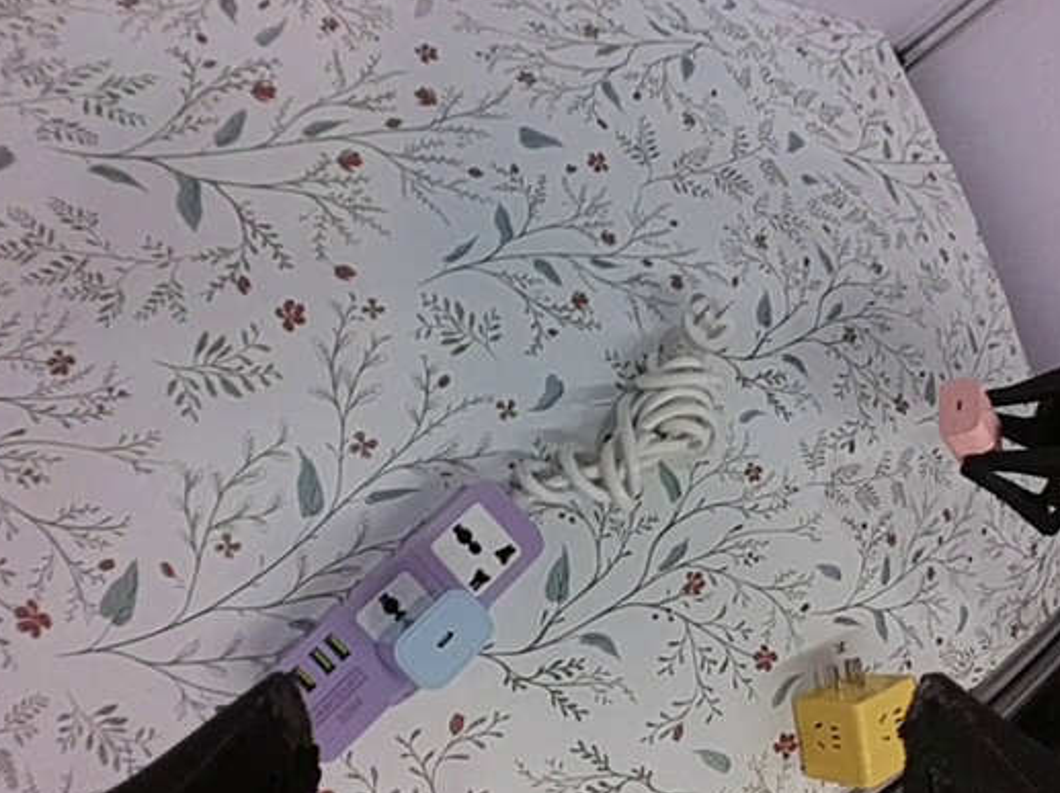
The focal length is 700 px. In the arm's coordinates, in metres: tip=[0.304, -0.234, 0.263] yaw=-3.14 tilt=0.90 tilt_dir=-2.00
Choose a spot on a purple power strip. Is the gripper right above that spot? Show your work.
Purple power strip: at (413, 621)
Where the gripper would land: (361, 644)
Error right in the image ≈ 0.015 m
Error up in the image ≈ 0.012 m
Image right, in the arm's axes = (cos(yaw), sin(yaw)) = (cos(-3.14), sin(-3.14)) = (-1.000, -0.002)
Image up, in the arm's axes = (-sin(yaw), cos(yaw)) = (0.002, -1.000)
Move = error right × image right + error up × image up = 0.015 × (-1.000, -0.002) + 0.012 × (0.002, -1.000) = (-0.015, -0.012) m
New position = tip + move = (0.304, -0.234) + (-0.015, -0.012) = (0.289, -0.246) m
Distance to move = √((-0.015)² + (-0.012)²) = 0.019 m
Lined up (within 0.02 m)? 0.019 < 0.02, so yes
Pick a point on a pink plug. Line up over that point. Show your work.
Pink plug: at (968, 419)
Where the gripper would land: (361, 644)
Error right in the image ≈ 0.291 m
Error up in the image ≈ 0.116 m
Image right, in the arm's axes = (cos(yaw), sin(yaw)) = (cos(-3.14), sin(-3.14)) = (-1.000, -0.002)
Image up, in the arm's axes = (-sin(yaw), cos(yaw)) = (0.002, -1.000)
Move = error right × image right + error up × image up = 0.291 × (-1.000, -0.002) + 0.116 × (0.002, -1.000) = (-0.291, -0.117) m
New position = tip + move = (0.304, -0.234) + (-0.291, -0.117) = (0.013, -0.351) m
Distance to move = √((-0.291)² + (-0.117)²) = 0.314 m
Lined up to begin with (within 0.02 m)? 0.314 ≥ 0.02, so no
